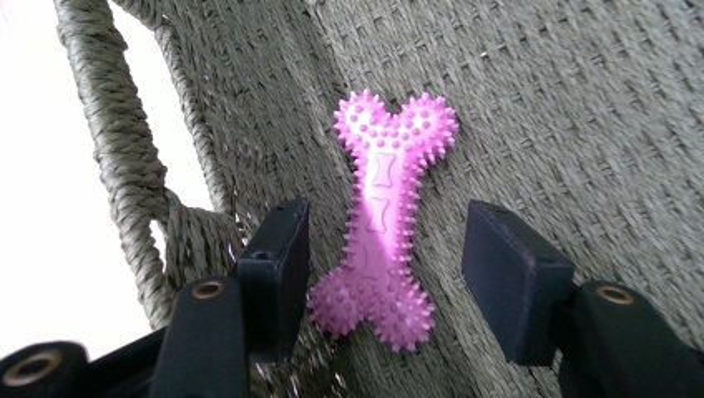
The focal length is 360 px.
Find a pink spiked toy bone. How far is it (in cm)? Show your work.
Location: (367, 289)
Endpoints: (370, 321), (395, 115)
Span in pixels = √((395 − 370)² + (321 − 115)²) = 208 px
Actual span ≈ 9.3 cm
Depth = focal length × actual span ÷ span in pixels = 360 × 9.3 ÷ 208 = 16.1 cm
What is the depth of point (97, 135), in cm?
8.8
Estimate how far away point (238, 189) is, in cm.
14.9
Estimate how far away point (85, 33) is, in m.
0.095
